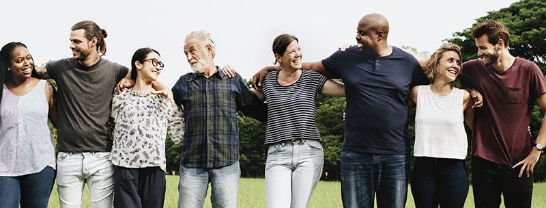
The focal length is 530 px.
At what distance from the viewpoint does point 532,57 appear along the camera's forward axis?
2683 cm

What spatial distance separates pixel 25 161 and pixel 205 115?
1.77 meters

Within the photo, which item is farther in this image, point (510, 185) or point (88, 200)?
point (88, 200)

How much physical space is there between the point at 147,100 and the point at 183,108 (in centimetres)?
57

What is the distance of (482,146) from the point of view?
5289 millimetres

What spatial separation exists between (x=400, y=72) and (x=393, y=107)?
35 cm

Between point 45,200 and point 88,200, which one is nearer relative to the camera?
point 45,200

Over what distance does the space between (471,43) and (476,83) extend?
22680mm

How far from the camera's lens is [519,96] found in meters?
5.23

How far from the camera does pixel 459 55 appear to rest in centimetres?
518

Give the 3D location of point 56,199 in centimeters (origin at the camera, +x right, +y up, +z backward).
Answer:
(-460, -202, -1136)

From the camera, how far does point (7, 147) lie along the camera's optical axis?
5191 millimetres

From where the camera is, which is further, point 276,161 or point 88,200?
point 88,200

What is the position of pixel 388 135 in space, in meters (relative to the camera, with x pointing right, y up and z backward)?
(1.06, -0.29, -4.91)

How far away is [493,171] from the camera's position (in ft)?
17.2

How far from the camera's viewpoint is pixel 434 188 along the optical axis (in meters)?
5.00

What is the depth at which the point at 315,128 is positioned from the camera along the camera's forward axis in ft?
17.0

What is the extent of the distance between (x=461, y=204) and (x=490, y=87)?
4.00ft

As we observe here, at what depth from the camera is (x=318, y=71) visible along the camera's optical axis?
5.46 metres

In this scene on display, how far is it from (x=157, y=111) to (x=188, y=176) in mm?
720

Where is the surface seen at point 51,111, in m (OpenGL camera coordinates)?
(-2.27, -0.07, -5.49)
